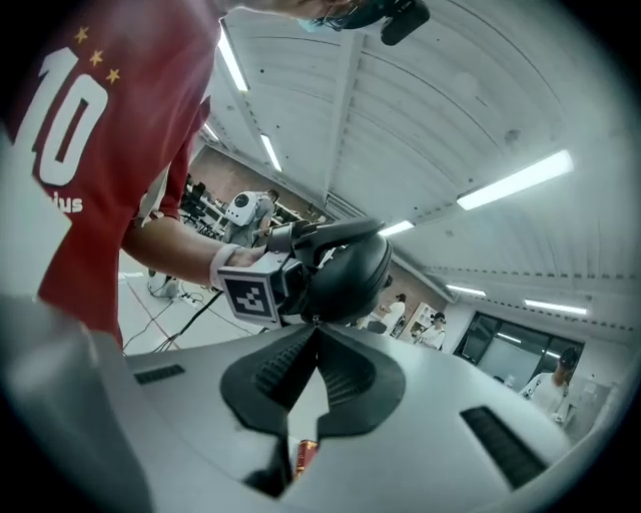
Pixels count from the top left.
In this image, the depth of the point at (379, 195) is roughly 2.76 m.
In the real scene, the point at (379, 195) and the point at (289, 216) are separated by 2.31 m, point to point.
Looking at the point at (292, 147) and the point at (188, 210), the camera sits closer to the point at (292, 147).
